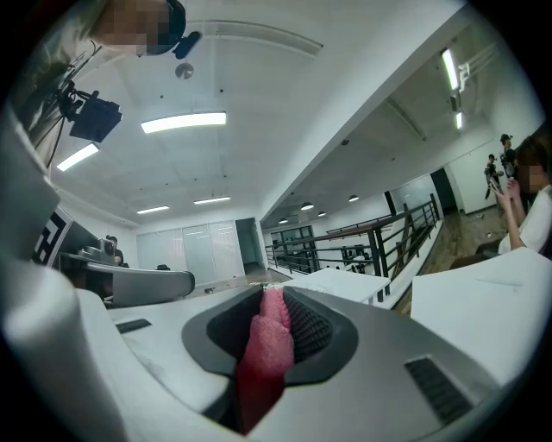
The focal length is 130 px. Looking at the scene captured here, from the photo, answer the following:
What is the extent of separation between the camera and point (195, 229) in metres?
4.692

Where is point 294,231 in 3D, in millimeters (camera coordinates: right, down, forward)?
(948, 625, 6483)

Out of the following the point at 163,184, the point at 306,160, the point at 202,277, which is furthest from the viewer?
the point at 202,277

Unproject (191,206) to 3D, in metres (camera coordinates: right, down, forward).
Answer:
(-3.416, -0.516, 4.750)

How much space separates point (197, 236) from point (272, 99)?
503.5 centimetres

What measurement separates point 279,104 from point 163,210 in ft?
18.371

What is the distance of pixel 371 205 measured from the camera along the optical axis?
534.8 centimetres

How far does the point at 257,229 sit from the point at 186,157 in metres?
3.524

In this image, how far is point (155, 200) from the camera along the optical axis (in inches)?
162.35

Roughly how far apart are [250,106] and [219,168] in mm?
2192

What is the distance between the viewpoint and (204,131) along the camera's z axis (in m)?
2.270

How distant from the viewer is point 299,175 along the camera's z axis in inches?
87.72

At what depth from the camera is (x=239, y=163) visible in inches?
144.47

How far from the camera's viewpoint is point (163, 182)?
3409mm

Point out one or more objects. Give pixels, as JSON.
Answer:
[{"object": "pink cloth", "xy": [262, 350]}]

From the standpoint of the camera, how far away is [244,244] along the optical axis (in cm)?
579.5

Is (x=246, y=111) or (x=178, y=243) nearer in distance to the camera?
(x=246, y=111)

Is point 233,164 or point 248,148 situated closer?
point 248,148
